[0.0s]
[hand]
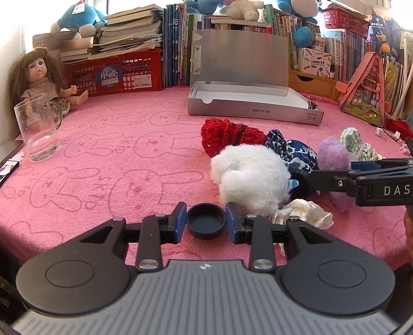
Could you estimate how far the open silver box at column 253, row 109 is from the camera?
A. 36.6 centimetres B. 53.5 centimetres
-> A. 36.6 centimetres
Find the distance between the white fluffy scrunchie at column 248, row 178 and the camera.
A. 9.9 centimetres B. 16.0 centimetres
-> B. 16.0 centimetres
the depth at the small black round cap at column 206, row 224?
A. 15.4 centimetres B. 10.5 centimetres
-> A. 15.4 centimetres
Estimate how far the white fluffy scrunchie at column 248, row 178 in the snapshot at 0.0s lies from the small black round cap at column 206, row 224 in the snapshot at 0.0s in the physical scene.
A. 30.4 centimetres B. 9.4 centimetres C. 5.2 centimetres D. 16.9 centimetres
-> C. 5.2 centimetres
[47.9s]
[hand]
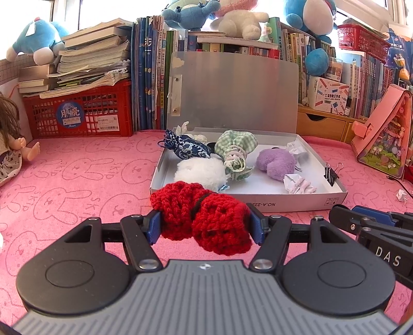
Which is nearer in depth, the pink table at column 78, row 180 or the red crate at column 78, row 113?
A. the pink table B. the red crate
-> A. the pink table
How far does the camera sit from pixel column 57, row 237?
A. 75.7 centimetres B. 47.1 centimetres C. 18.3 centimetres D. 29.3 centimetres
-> C. 18.3 centimetres
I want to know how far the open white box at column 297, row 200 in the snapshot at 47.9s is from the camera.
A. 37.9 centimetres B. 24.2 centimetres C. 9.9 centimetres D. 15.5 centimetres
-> B. 24.2 centimetres
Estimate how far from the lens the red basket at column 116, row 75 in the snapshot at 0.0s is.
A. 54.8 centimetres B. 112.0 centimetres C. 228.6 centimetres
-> A. 54.8 centimetres
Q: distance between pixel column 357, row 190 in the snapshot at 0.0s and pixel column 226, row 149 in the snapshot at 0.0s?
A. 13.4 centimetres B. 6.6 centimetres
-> A. 13.4 centimetres
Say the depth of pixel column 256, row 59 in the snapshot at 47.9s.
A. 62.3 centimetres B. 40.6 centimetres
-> B. 40.6 centimetres
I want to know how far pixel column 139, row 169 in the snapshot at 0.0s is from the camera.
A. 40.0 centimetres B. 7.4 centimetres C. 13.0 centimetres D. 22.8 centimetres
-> D. 22.8 centimetres
